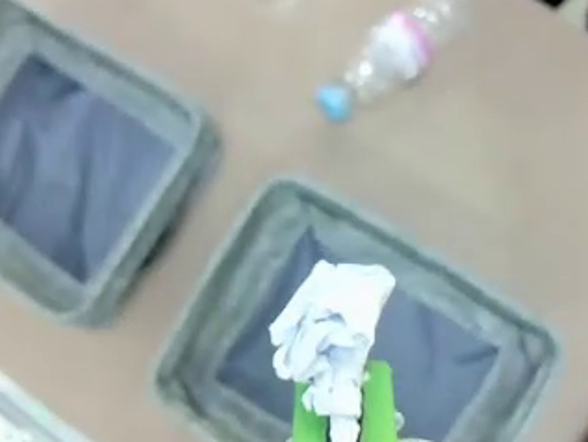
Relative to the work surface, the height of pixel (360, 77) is 0.038 metres.
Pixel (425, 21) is 0.045 metres above the work surface.
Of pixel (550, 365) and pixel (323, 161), pixel (550, 365) is higher.
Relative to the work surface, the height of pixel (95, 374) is 0.000 metres.
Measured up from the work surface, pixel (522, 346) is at 0.024 metres.
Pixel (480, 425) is 0.019 metres above the work surface.
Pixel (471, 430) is 0.015 metres above the work surface.
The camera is 0.613 metres above the work surface.
